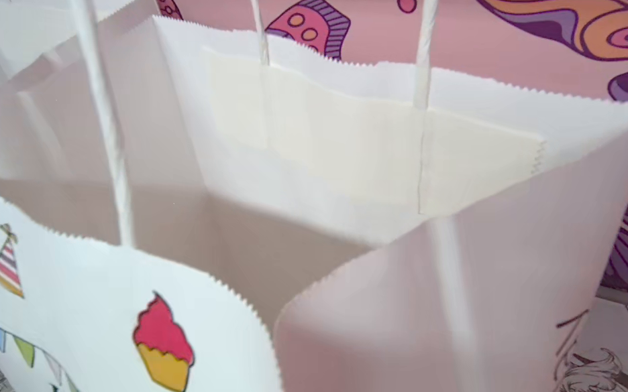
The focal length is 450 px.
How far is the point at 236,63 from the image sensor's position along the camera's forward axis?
0.221 metres

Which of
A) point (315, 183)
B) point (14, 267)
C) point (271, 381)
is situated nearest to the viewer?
point (271, 381)

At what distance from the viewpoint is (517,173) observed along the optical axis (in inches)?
6.32

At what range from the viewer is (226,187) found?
0.272 metres

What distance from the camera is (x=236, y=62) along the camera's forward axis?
0.725 feet

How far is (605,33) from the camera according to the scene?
316mm

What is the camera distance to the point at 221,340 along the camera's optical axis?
3.82 inches

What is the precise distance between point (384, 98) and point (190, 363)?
11.8 centimetres

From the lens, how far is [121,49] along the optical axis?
9.33 inches

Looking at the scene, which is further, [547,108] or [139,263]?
[547,108]

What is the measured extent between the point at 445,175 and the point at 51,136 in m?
0.182

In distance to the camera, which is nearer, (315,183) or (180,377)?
(180,377)

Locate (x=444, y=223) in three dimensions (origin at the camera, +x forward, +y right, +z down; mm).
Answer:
(109, 30, 6)

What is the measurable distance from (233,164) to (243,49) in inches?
2.56

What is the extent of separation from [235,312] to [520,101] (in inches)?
4.47

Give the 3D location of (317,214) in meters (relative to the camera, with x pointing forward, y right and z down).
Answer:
(0.235, 0.001, 0.009)

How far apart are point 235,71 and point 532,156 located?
0.137 m

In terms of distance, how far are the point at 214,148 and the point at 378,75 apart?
11.9 cm

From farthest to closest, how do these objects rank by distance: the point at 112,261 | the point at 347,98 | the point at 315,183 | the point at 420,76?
the point at 315,183 > the point at 347,98 > the point at 420,76 > the point at 112,261

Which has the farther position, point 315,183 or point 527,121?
point 315,183

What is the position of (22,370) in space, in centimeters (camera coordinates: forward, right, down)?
(17.7, -12.1, 6.8)

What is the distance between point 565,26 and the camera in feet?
1.064

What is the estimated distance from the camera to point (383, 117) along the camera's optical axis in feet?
0.599
